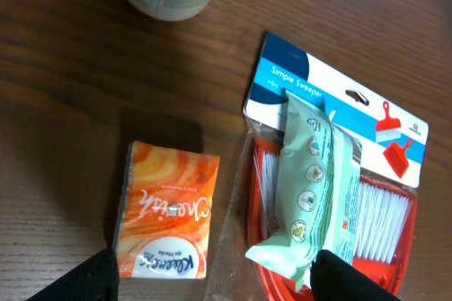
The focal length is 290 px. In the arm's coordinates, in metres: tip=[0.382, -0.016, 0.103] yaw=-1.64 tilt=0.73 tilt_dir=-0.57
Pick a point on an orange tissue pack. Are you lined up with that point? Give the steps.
Orange tissue pack: at (165, 211)
Going straight down, the gripper lands at: (162, 243)
Gap right in the image ≈ 0.001 m
Gap up in the image ≈ 0.018 m
Image right, in the arm's axes = (cos(yaw), sin(yaw)) = (cos(-1.64), sin(-1.64)) = (-0.069, -0.998)
Image up, in the arm's axes = (-sin(yaw), cos(yaw)) = (0.998, -0.069)
Move = gap right * image right + gap up * image up = 0.001 * (-0.069, -0.998) + 0.018 * (0.998, -0.069) = (0.018, -0.002) m
Goal = tip + move = (0.382, -0.016) + (0.018, -0.002) = (0.400, -0.018) m
Length of the move = sqrt(0.018^2 + (-0.002)^2) = 0.018 m
Lined up (within 0.02 m)? 0.018 < 0.02, so yes
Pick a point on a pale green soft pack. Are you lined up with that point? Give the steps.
Pale green soft pack: at (312, 194)
Going straight down, the gripper lands at: (162, 243)
Gap right in the image ≈ 0.088 m
Gap up in the image ≈ 0.029 m
Image right, in the arm's axes = (cos(yaw), sin(yaw)) = (cos(-1.64), sin(-1.64)) = (-0.069, -0.998)
Image up, in the arm's axes = (-sin(yaw), cos(yaw)) = (0.998, -0.069)
Move = gap right * image right + gap up * image up = 0.088 * (-0.069, -0.998) + 0.029 * (0.998, -0.069) = (0.023, -0.090) m
Goal = tip + move = (0.382, -0.016) + (0.023, -0.090) = (0.405, -0.106) m
Length of the move = sqrt(0.023^2 + (-0.090)^2) = 0.093 m
Lined up (within 0.02 m)? 0.093 >= 0.02, so no
